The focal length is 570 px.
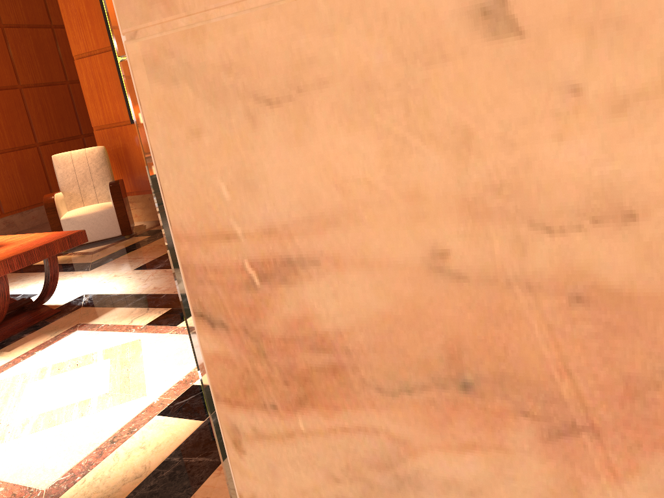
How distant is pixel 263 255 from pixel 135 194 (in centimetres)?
681

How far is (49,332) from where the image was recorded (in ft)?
11.6

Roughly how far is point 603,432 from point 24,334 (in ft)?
13.0

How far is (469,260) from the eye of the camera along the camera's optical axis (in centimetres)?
23

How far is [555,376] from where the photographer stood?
0.23m

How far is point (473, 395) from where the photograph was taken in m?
0.25

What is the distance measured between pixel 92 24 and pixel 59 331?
400cm

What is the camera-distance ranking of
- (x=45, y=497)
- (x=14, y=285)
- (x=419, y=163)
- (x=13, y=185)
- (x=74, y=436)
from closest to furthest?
(x=419, y=163) → (x=45, y=497) → (x=74, y=436) → (x=14, y=285) → (x=13, y=185)

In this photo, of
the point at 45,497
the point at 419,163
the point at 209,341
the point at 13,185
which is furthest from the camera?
the point at 13,185

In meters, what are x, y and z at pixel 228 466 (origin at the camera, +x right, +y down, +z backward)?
(-0.06, 0.14, -0.34)

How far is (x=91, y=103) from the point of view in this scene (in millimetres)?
6542

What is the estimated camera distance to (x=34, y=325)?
373 cm

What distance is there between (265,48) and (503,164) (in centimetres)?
11

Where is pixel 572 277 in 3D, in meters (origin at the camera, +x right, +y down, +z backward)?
(0.09, 0.02, -0.22)

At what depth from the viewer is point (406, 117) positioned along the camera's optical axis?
0.23 meters

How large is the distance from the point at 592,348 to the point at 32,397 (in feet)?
9.82

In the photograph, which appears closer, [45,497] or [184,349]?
[45,497]

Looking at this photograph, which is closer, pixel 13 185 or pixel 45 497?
pixel 45 497

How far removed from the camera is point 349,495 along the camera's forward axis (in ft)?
0.98

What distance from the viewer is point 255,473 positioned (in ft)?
1.06

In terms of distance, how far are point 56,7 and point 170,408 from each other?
797 cm

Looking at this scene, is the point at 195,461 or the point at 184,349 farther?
the point at 184,349

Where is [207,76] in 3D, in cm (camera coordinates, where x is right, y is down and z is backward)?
(-6, -7, -26)
